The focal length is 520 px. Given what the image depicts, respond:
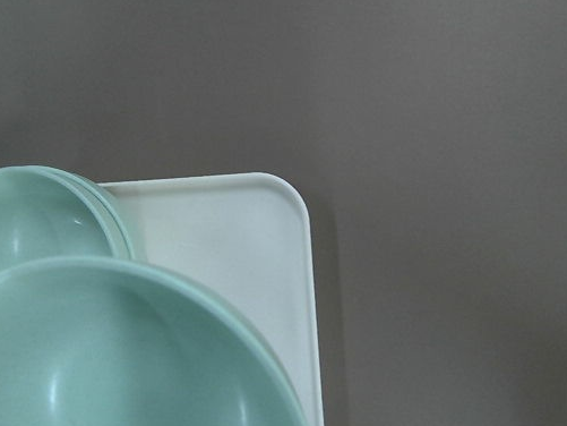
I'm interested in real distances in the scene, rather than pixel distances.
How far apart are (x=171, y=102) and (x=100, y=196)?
84 mm

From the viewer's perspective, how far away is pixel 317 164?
35.2 cm

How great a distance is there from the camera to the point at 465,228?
34.1 cm

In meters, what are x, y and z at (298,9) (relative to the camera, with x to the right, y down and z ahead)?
(0.010, -0.134, 0.344)

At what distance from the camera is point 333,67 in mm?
344

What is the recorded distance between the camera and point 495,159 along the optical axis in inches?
13.11

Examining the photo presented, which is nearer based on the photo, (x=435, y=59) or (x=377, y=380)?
(x=435, y=59)

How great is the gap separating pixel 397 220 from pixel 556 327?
0.119m

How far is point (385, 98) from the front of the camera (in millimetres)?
340

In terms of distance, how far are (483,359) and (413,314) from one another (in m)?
0.052

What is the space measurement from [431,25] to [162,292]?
24.0cm

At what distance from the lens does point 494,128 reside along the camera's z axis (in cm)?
33.1

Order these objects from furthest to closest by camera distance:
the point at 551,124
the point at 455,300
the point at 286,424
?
the point at 455,300
the point at 551,124
the point at 286,424

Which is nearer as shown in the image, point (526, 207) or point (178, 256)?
point (526, 207)

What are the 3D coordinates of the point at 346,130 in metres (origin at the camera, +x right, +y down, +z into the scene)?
(0.042, -0.054, 0.347)

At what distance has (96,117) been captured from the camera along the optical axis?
1.232 ft

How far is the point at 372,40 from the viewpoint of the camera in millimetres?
338

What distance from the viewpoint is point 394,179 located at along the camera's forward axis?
345mm

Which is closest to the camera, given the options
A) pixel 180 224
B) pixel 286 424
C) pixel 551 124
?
pixel 286 424

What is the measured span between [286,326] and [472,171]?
16.1cm

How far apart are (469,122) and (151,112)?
0.214 meters

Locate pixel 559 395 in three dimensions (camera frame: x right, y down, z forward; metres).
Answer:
(0.176, 0.116, 0.341)

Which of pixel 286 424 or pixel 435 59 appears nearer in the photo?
pixel 286 424
